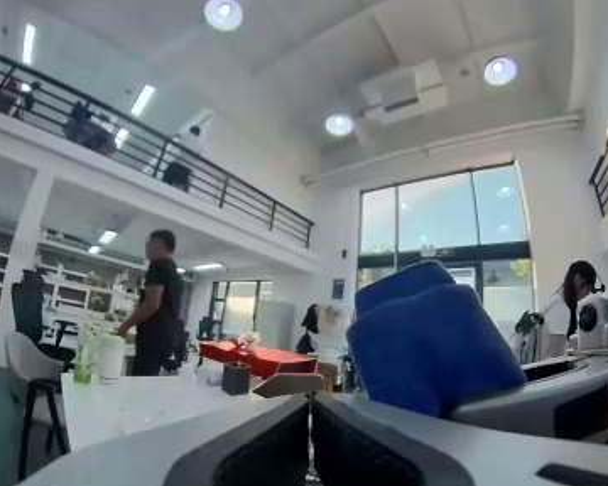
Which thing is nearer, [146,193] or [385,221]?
[146,193]

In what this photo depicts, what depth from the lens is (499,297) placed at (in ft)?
13.19

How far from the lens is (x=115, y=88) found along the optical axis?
4804 millimetres

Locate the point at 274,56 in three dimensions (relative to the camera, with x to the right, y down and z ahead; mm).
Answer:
(-598, -3876, 4734)

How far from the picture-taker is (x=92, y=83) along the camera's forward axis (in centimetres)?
451.2

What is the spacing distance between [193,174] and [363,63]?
4.06 meters

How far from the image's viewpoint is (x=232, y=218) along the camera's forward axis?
15.042ft

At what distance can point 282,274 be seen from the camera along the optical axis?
7.04m

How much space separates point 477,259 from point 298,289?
13.868ft

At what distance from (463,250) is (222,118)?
5.67 meters

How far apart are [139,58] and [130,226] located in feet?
10.27

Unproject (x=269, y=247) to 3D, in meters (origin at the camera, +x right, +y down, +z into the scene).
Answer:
(-0.726, 0.085, 5.358)

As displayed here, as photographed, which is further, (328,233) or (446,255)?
(328,233)

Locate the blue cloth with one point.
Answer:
(429, 338)

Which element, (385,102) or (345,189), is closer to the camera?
(385,102)

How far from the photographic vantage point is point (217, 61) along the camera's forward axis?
462.9 centimetres

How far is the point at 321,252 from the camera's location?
653.9cm

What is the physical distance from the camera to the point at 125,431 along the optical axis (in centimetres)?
46.7
